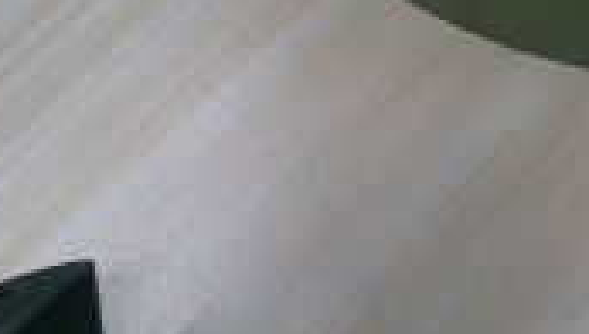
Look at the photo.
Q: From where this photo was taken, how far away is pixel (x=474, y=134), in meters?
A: The depth is 0.12 meters.
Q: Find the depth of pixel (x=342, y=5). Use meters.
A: Estimated at 0.13 meters.
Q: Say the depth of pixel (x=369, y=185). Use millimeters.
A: About 114 millimeters from the camera.
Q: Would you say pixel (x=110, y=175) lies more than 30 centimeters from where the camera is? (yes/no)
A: no
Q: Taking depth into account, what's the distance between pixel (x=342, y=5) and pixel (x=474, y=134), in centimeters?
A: My estimate is 4 centimeters.
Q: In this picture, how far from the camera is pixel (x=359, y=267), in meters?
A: Roughly 0.11 meters from the viewpoint.
